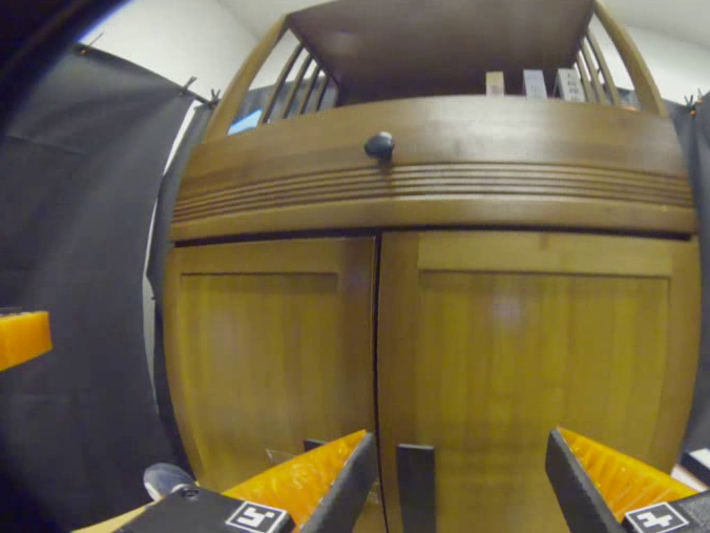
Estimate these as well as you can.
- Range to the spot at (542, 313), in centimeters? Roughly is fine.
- 21cm
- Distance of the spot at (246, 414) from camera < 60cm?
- yep
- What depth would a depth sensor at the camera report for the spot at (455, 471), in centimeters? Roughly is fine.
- 22cm
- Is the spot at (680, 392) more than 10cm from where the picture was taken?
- yep
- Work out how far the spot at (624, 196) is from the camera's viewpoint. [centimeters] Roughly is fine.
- 19cm
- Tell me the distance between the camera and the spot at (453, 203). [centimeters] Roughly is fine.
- 24cm
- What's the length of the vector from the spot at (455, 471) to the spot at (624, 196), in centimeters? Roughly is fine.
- 29cm
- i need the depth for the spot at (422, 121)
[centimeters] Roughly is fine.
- 27cm
